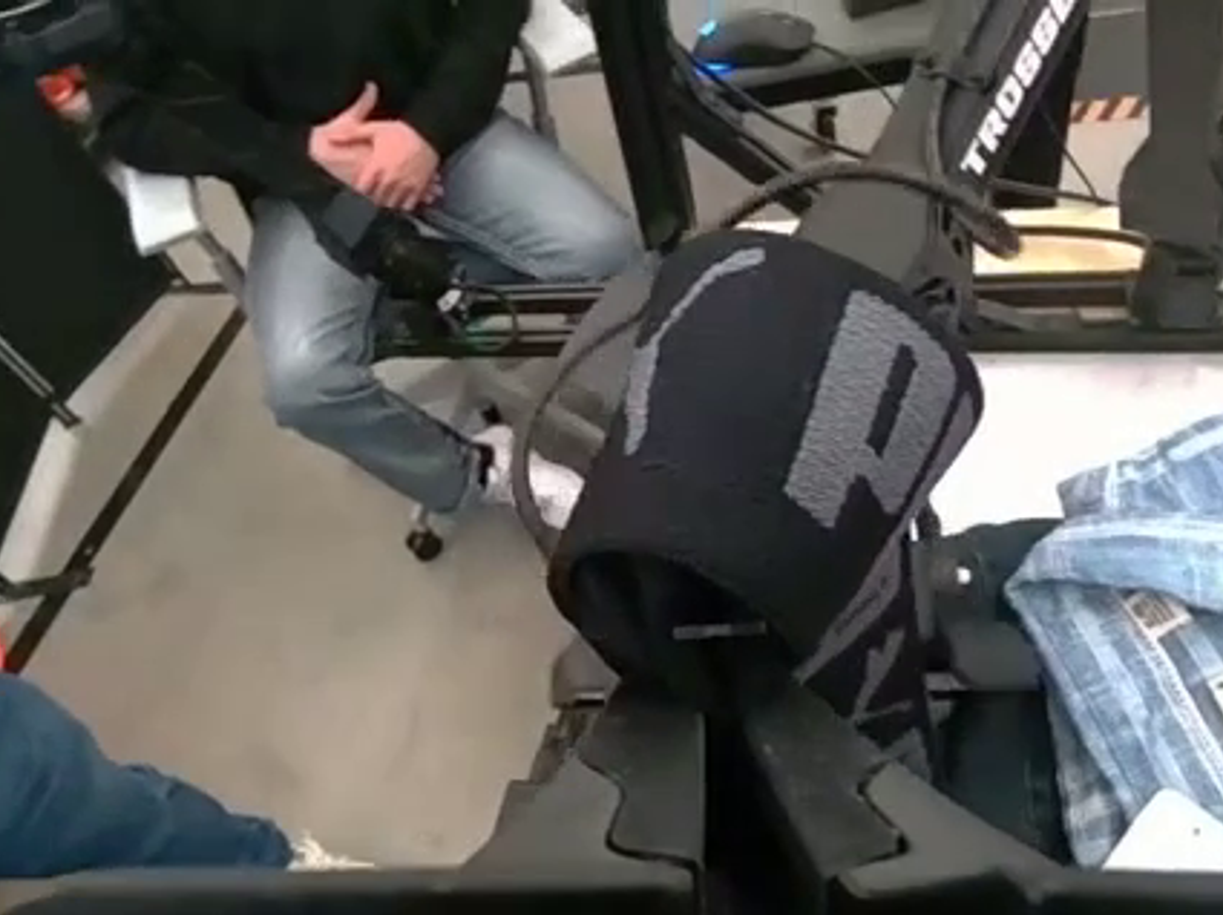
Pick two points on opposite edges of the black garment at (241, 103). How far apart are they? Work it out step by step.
True size ≈ 56.8 cm
Endpoints: (96, 103), (496, 103)
Size in the image = 496 − 96 = 400 px
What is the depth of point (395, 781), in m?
1.580
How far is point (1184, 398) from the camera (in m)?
0.667
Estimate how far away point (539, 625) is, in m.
1.704
